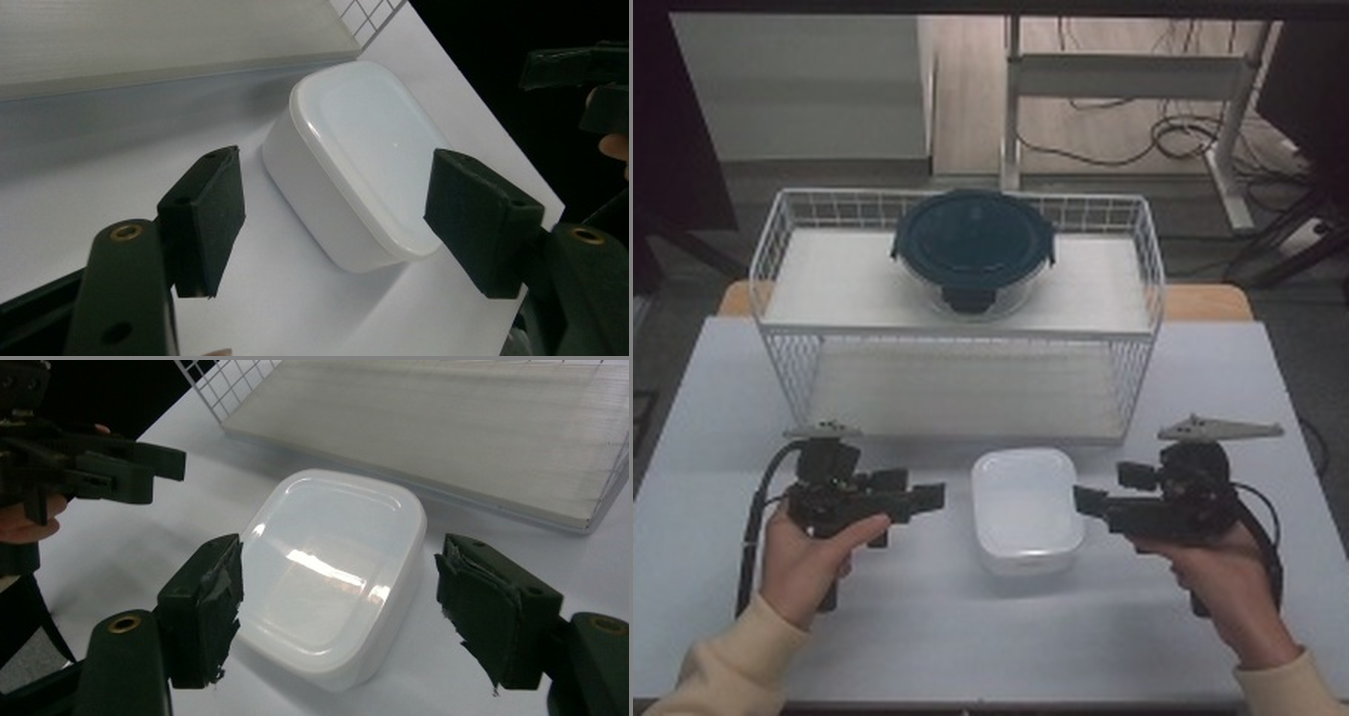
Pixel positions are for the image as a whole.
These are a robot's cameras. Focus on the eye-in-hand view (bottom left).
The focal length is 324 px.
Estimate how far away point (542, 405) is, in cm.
25.7
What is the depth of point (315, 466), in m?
0.334
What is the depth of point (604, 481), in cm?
20.8
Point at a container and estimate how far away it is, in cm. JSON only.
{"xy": [334, 553], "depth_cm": 19.1}
